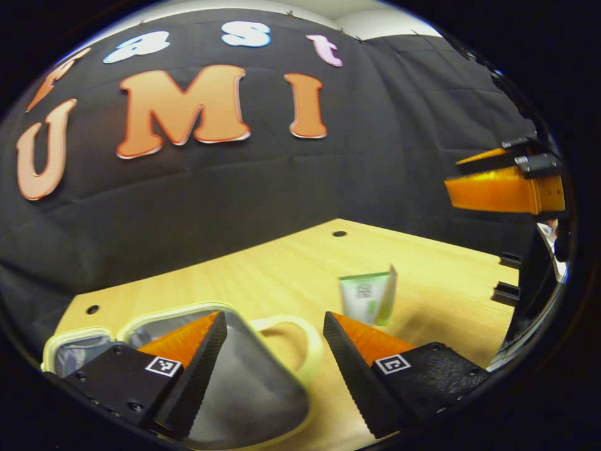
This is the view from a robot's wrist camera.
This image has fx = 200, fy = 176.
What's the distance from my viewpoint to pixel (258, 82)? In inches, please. Roughly 19.3 inches from the viewpoint.
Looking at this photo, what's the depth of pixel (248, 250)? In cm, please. Maybe 62.9 centimetres.
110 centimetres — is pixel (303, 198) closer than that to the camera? yes
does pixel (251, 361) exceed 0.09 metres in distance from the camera yes
